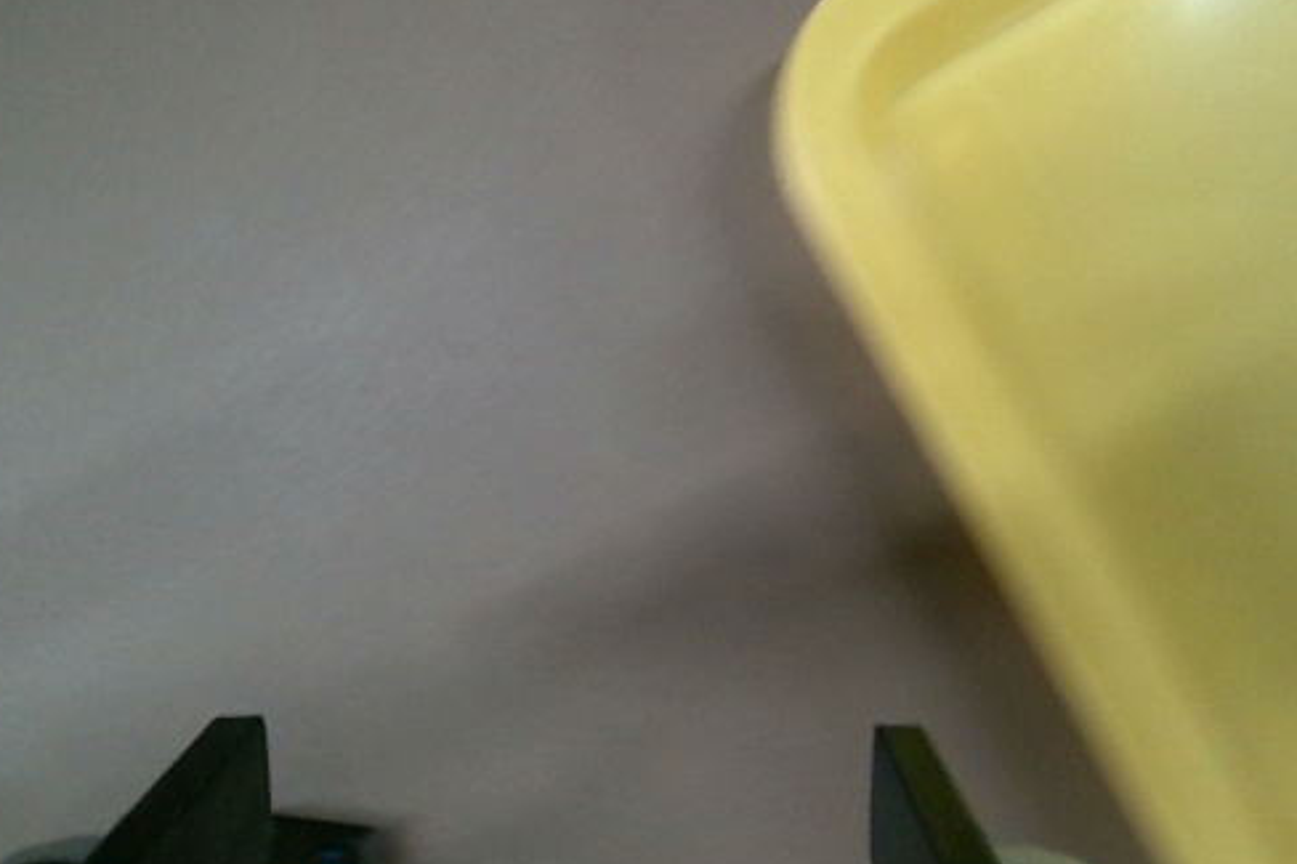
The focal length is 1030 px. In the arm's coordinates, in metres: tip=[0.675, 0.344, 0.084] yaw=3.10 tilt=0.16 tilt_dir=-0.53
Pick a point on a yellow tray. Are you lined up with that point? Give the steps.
Yellow tray: at (1133, 134)
Going straight down, the gripper lands at: (652, 596)
Error right in the image ≈ 0.112 m
Error up in the image ≈ 0.110 m
Image right, in the arm's axes = (cos(yaw), sin(yaw)) = (cos(3.10), sin(3.10)) = (-0.999, 0.042)
Image up, in the arm's axes = (-sin(yaw), cos(yaw)) = (-0.042, -0.999)
Move = error right · image right + error up · image up = 0.112 · (-0.999, 0.042) + 0.110 · (-0.042, -0.999) = (-0.117, -0.105) m
Goal = tip + move = (0.675, 0.344) + (-0.117, -0.105) = (0.558, 0.239) m
Distance to move = √((-0.117)² + (-0.105)²) = 0.157 m
Lined up (within 0.02 m)? 0.157 ≥ 0.02, so no
